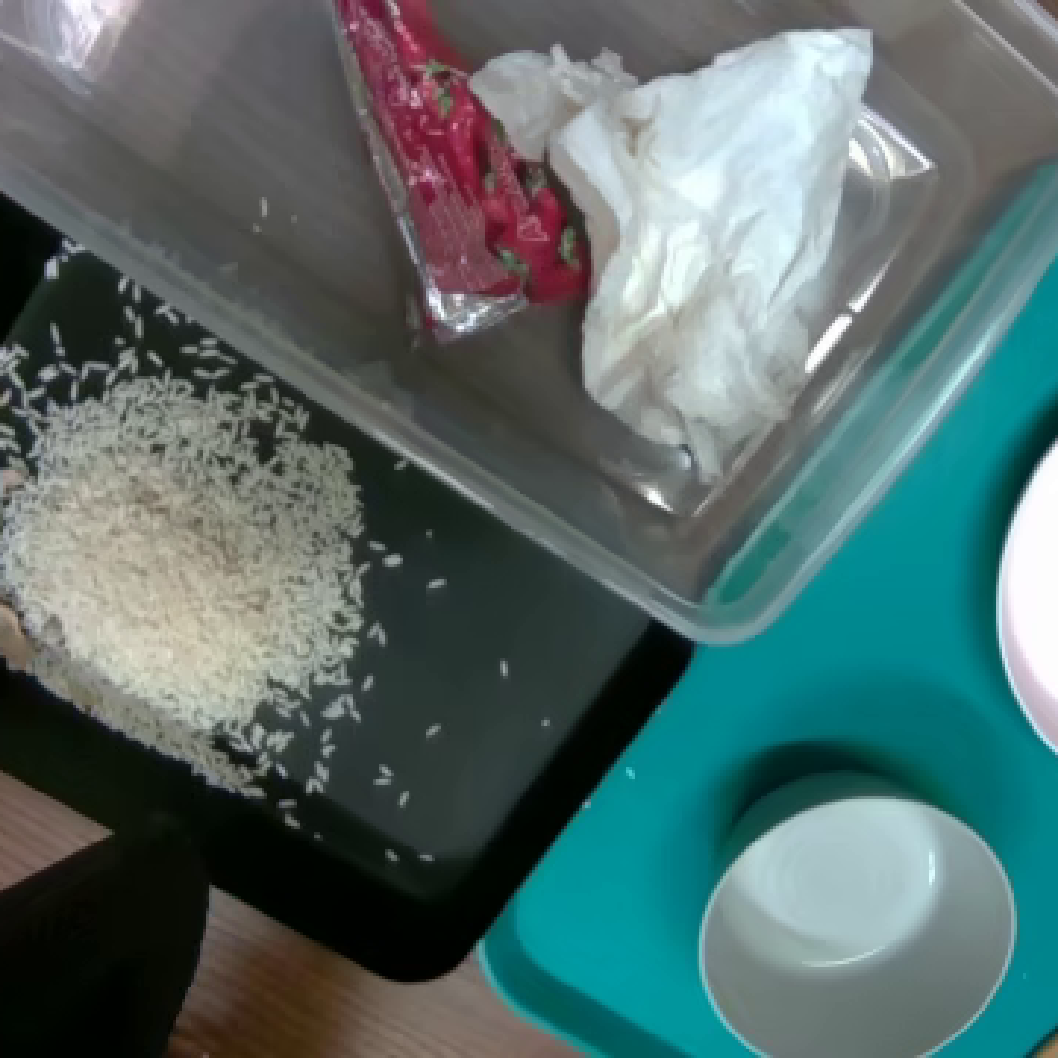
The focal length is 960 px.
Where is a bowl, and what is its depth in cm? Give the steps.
Location: (859, 909)
Edge pixels: (706, 915), (1015, 915)
Apparent span = 1015 - 706 = 309 px
Physical span ≈ 12.0 cm
Distance from the camera = focal length * physical span / apparent span = 960 * 12.0 / 309 = 37.3 cm
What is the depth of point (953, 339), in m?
0.267
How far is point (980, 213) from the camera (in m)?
0.338
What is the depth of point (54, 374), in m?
0.338
